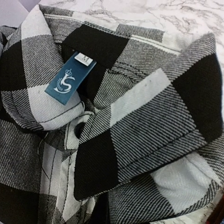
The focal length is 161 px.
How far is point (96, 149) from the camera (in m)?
0.087
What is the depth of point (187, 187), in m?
0.061
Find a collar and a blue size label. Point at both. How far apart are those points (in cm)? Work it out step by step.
Collar: at (152, 117), depth: about 7.0 cm
Blue size label: at (69, 78), depth: about 11.1 cm
Gap across the image: about 5.4 cm
Depth gap = 11.1 - 7.0 = 4.1 cm
Straight-line distance = sqrt(gap across the image^2 + depth gap^2) = sqrt(5.4^2 + 4.1^2) = 6.8 cm
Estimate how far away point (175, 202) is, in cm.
6.1
